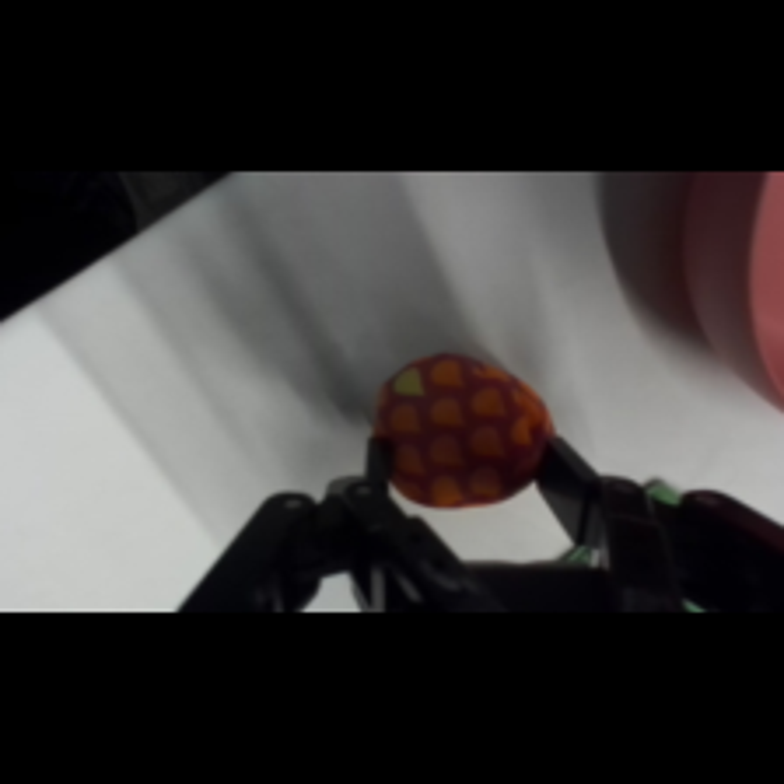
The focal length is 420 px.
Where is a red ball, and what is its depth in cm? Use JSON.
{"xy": [460, 432], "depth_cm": 14.4}
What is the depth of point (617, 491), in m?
0.111
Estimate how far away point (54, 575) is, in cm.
21.1
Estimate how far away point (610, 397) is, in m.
0.191
